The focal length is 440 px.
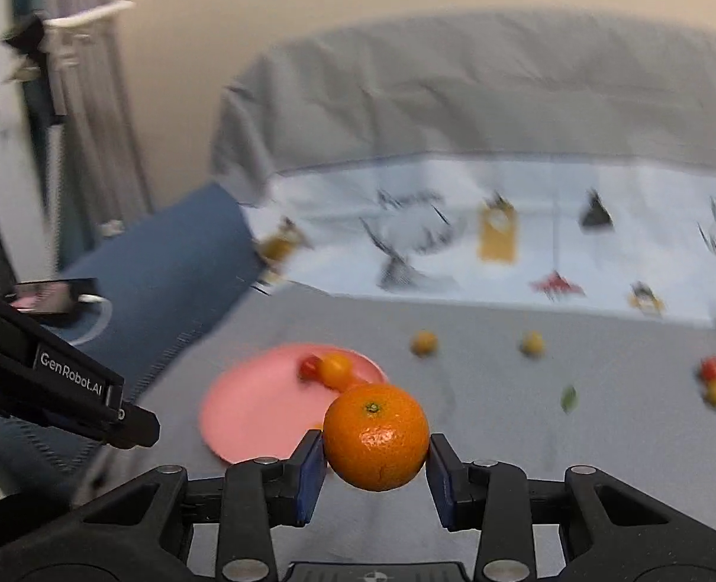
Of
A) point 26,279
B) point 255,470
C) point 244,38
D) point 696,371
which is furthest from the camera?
point 26,279

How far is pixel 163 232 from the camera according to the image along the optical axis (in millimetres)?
623

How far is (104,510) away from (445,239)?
71.3 cm

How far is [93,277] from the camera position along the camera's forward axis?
45.0 centimetres

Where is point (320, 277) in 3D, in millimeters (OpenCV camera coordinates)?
(-63, -22, 739)

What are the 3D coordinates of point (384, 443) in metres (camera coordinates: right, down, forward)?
(0.007, 0.042, 0.118)

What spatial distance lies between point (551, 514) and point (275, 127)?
80.3 centimetres

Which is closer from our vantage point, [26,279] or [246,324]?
[246,324]

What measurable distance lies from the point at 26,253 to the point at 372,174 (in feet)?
3.21

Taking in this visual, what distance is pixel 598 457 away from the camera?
342mm

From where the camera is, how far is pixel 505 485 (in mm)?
82

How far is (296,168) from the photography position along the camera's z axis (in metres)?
0.78

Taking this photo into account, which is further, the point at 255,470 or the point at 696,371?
the point at 696,371

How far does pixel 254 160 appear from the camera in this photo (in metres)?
0.78

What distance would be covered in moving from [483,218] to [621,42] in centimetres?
42.4

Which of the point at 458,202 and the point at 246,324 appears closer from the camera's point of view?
the point at 246,324

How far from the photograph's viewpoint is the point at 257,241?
75.5 cm

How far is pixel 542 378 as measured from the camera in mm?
454

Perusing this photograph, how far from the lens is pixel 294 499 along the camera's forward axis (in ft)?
0.29

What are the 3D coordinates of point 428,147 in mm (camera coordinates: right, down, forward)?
(117, -247, 727)

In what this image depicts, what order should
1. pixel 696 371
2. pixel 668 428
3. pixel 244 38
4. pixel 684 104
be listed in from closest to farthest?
1. pixel 668 428
2. pixel 696 371
3. pixel 684 104
4. pixel 244 38

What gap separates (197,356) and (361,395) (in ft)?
1.54

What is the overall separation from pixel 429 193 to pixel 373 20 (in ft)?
1.16
